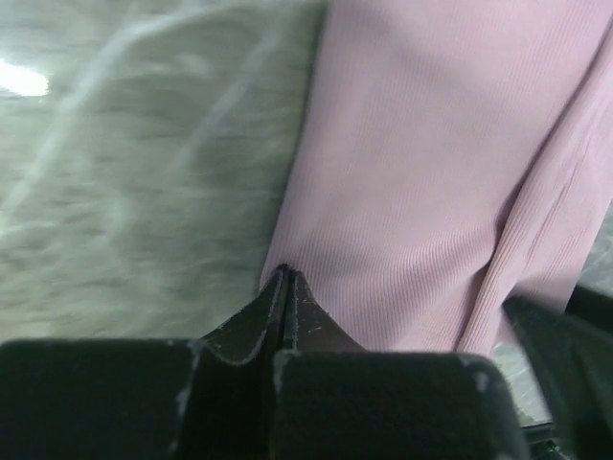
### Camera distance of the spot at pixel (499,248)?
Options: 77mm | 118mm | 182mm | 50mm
182mm

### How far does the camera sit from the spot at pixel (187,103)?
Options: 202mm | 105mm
105mm

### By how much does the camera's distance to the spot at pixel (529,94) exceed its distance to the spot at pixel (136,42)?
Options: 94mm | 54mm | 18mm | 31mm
54mm

